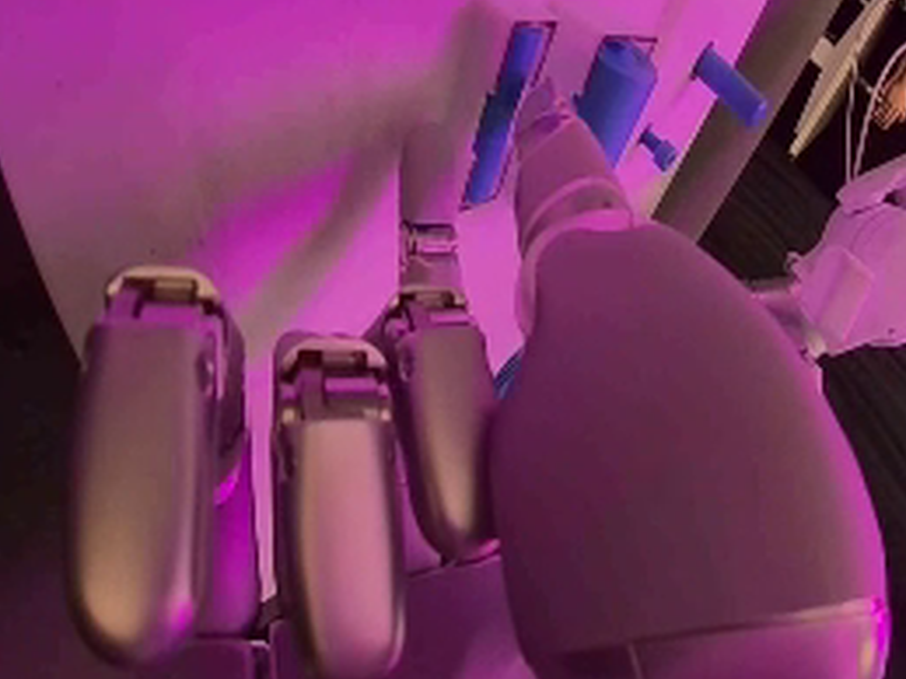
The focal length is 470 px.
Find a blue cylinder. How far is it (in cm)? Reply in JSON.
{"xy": [624, 78], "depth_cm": 14.0}
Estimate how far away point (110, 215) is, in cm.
7.4
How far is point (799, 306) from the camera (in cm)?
32.8
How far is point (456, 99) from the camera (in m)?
0.134
